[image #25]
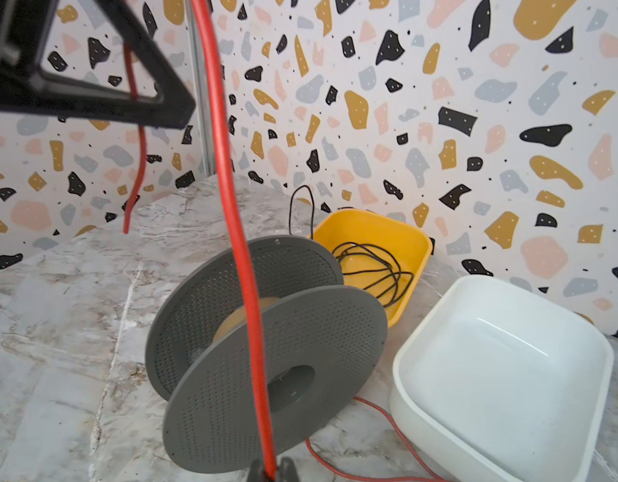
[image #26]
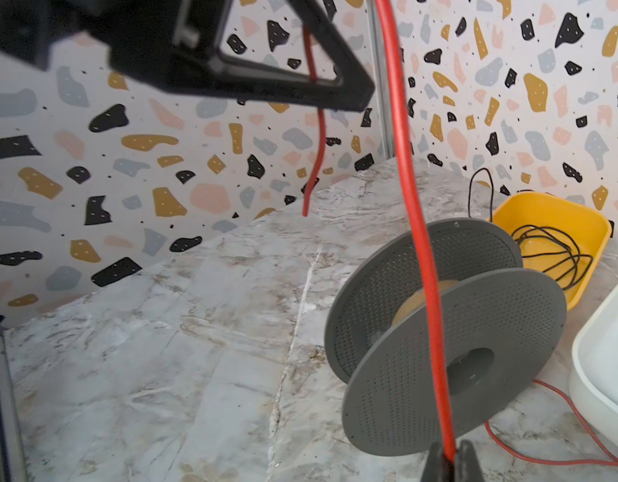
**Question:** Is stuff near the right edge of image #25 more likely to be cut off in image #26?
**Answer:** Yes.

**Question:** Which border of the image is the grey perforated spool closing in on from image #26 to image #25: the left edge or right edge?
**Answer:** Left edge.

